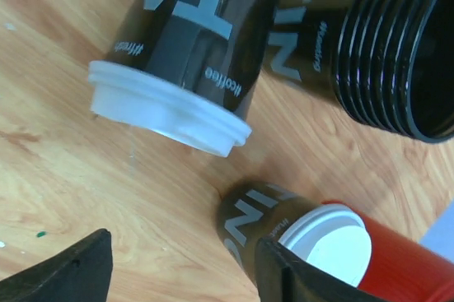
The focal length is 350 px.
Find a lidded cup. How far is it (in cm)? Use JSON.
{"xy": [188, 49], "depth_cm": 14.7}
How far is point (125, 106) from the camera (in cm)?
15.2
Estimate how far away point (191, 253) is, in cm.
30.8
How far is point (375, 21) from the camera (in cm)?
16.1
